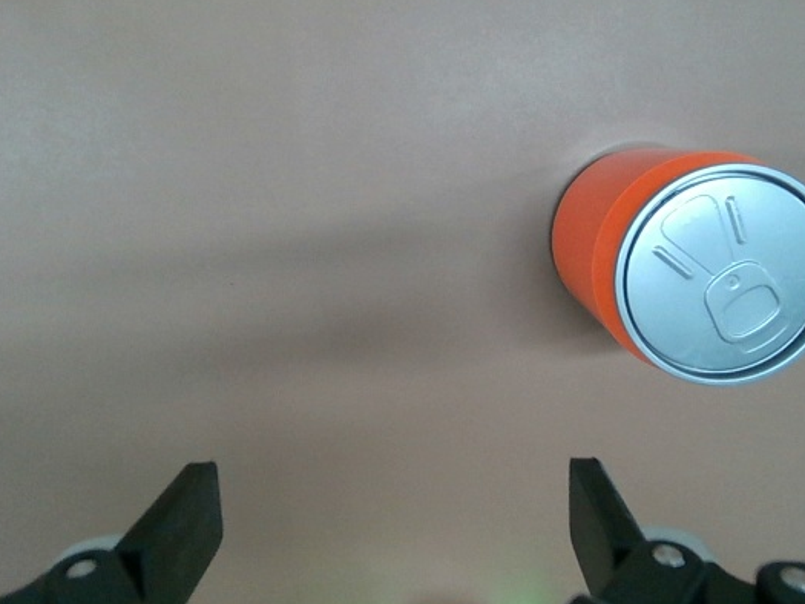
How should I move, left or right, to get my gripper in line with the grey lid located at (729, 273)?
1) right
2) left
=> 1) right
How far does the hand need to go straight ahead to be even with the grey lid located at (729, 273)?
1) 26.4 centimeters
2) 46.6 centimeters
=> 1) 26.4 centimeters
